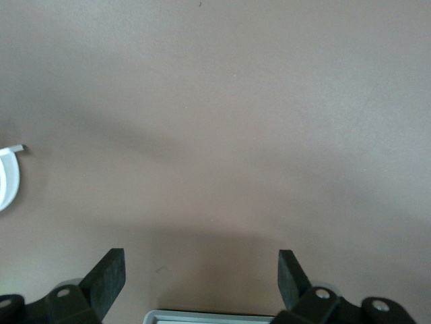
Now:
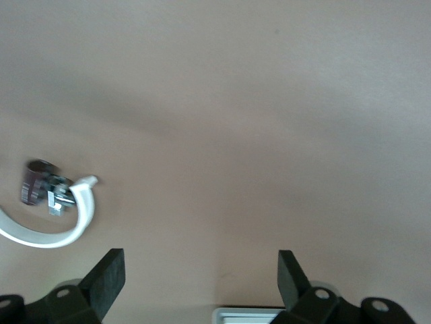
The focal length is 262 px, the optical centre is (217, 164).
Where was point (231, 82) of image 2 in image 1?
[159, 50]
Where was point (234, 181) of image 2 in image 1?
[164, 157]
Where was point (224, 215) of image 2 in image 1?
[156, 195]
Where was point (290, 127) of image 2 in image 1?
[219, 99]
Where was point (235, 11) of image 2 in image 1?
out of view
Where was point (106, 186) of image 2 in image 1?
[34, 156]
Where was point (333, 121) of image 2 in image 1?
[260, 94]
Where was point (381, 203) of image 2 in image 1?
[319, 188]
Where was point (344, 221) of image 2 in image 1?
[283, 207]
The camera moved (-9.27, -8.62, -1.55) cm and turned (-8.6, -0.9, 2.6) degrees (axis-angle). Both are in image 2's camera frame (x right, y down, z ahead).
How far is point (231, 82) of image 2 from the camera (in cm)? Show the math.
Match in image 1: (159, 50)
Lens distortion: small
Without the rotation = (159, 50) rotated by (8.6, 0.9, -2.6) degrees = (152, 3)
Shift in x = 152 - 231 = -79 px
Pixels from centre = 152 - 217 = -65 px
Depth = (focal length * move right - pixels from centre * move ahead) / shift = (262 * (-9.27) - (-65) * (-1.55)) / (-79) = (-2428.74 - 100.75) / (-79) = -2529.49 / (-79) = 32.0 cm
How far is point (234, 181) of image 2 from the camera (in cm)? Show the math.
Match in image 1: (164, 157)
Lens distortion: small
Without the rotation = (164, 157) rotated by (8.6, 0.9, -2.6) degrees = (166, 120)
Shift in x = 166 - 234 = -68 px
Pixels from centre = 166 - 217 = -51 px
Depth = (focal length * move right - pixels from centre * move ahead) / shift = (262 * (-9.27) - (-51) * (-1.55)) / (-68) = (-2428.74 - 79.05) / (-68) = -2507.79 / (-68) = 36.9 cm
